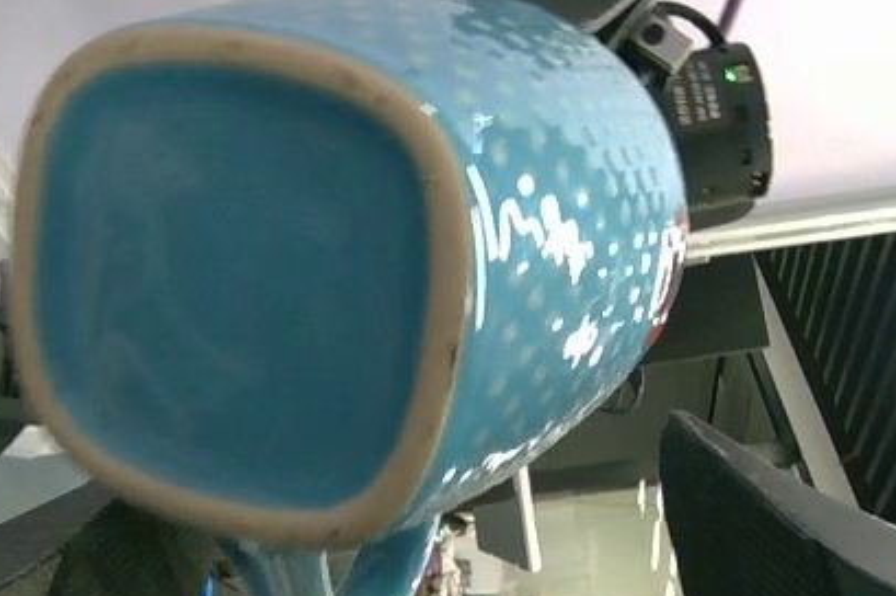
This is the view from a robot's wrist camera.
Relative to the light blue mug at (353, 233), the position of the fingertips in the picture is lower.
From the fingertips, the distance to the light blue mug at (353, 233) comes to 7.5 centimetres.
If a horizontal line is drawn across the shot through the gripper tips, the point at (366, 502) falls below it.
